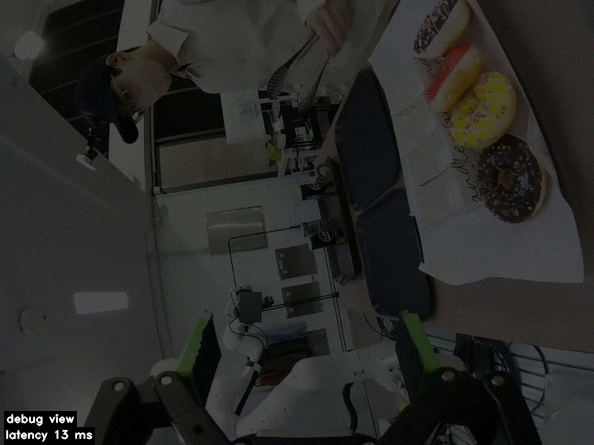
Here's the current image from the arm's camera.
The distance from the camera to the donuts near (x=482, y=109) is 286 millimeters.
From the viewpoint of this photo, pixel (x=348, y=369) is 1010 millimeters away.
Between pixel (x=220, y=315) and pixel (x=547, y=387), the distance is 3390 millimeters.
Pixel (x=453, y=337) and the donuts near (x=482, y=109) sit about 644 millimeters from each other.
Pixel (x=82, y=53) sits 2905 millimeters from the camera.
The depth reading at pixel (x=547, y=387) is 425 millimeters.
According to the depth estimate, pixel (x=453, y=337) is 751 millimeters from the camera.
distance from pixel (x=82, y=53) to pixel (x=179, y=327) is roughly 3349 millimeters
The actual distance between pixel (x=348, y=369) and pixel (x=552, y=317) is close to 812 millimeters.
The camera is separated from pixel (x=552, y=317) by 288 millimeters.
